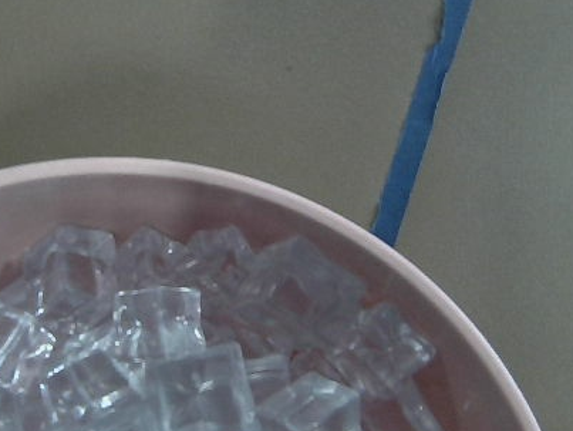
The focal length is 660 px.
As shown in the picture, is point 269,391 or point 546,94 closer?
point 269,391

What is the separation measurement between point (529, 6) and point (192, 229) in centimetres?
15.4

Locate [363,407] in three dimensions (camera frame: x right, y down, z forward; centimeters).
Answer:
(2.1, 5.2, 18.2)

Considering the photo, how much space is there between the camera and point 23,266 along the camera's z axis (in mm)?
183

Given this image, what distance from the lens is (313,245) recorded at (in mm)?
161

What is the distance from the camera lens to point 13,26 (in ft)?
0.739

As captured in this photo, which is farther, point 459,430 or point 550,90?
point 550,90

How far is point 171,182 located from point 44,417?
0.082 m

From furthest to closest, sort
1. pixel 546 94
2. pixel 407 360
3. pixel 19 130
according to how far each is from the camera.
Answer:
pixel 546 94 → pixel 19 130 → pixel 407 360

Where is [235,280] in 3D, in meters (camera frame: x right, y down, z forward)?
(-0.014, 0.018, 0.180)

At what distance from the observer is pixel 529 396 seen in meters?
0.250

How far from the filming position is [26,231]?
0.565 ft

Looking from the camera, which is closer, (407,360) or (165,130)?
(407,360)

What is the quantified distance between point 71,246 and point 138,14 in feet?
0.308

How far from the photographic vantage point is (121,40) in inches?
9.04

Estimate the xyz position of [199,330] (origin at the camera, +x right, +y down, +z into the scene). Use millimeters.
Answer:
(-24, 32, 180)

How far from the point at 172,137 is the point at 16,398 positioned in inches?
4.03

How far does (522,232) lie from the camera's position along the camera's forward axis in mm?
248

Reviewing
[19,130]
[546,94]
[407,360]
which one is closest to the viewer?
[407,360]

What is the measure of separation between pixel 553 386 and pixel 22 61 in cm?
22.5

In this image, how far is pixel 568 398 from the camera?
252 millimetres

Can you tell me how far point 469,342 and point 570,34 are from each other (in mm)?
152

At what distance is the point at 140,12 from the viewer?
0.230 meters
